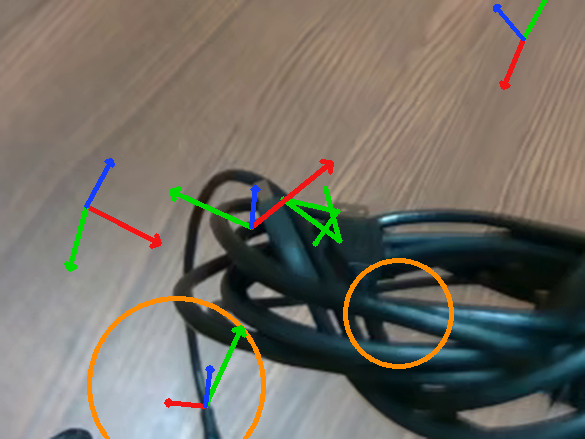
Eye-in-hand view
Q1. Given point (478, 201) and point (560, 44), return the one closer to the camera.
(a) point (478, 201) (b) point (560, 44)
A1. a

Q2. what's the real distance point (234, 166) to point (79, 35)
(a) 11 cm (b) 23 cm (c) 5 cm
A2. b

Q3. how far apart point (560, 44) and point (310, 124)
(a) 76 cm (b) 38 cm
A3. b

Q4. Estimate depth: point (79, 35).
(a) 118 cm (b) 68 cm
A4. b

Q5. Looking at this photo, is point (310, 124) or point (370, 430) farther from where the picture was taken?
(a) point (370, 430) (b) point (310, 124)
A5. b

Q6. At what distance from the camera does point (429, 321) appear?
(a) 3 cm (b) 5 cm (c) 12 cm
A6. c

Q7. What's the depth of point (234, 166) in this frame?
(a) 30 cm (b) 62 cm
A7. b

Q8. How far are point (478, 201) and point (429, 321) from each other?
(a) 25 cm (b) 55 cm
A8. b

